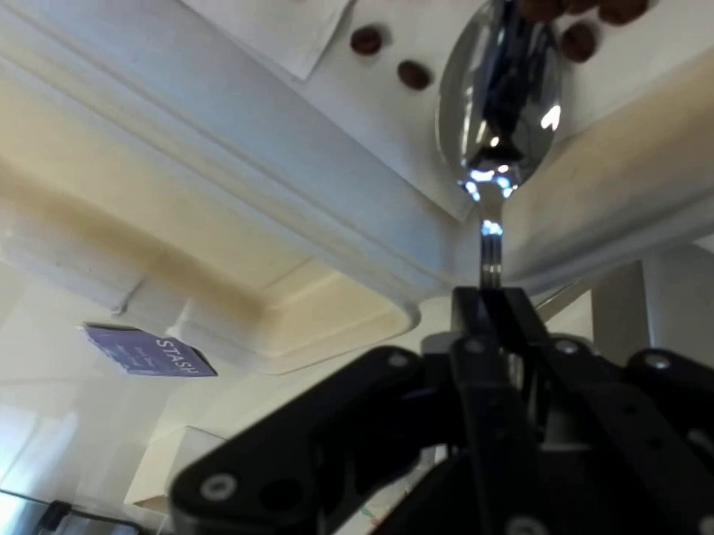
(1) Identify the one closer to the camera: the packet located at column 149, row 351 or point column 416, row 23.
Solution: point column 416, row 23
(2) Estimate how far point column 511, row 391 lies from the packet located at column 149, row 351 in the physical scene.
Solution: 35 cm
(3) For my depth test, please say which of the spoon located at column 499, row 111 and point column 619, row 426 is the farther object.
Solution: the spoon located at column 499, row 111
